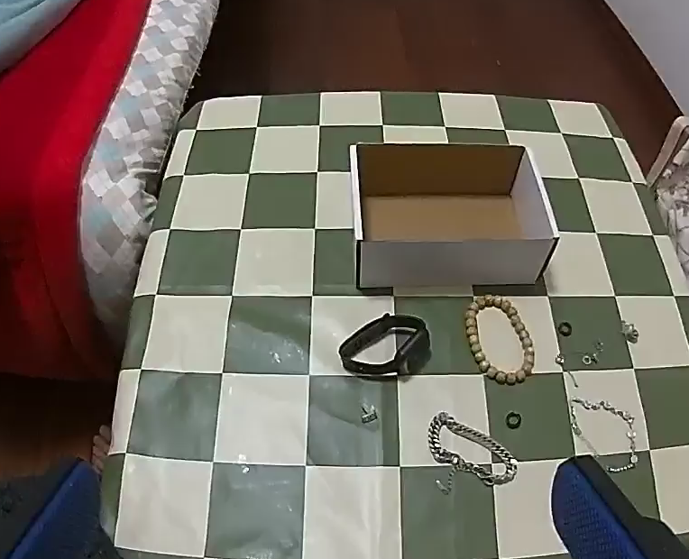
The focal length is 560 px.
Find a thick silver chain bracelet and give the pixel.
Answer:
(473, 450)

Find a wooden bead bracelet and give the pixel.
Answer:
(500, 340)

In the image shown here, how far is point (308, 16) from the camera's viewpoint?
1591 millimetres

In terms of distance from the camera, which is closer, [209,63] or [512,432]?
[512,432]

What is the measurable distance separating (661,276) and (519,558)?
1.087 feet

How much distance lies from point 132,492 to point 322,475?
156mm

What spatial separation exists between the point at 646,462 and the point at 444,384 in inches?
7.76

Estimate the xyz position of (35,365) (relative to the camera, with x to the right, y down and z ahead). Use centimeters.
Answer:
(-43.8, 12.0, 69.2)

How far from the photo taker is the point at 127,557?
37.0 cm

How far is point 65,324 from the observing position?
617mm

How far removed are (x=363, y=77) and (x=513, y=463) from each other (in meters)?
1.199

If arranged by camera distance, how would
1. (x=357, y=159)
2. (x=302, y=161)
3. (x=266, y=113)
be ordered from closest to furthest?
(x=357, y=159) → (x=302, y=161) → (x=266, y=113)

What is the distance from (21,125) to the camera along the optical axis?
0.580 metres

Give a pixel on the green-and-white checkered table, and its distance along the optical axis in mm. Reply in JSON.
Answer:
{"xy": [229, 317], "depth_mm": 495}

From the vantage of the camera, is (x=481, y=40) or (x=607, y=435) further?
(x=481, y=40)

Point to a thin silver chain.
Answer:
(608, 435)

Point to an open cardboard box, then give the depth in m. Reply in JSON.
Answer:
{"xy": [450, 218], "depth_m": 0.558}

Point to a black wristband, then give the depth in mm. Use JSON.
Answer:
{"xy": [384, 346], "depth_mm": 477}

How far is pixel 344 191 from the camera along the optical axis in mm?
580

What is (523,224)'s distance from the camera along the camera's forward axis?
0.541m

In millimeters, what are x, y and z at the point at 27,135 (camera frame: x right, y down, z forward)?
(-377, -176, 569)

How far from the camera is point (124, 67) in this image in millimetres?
685

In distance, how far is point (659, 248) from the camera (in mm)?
540
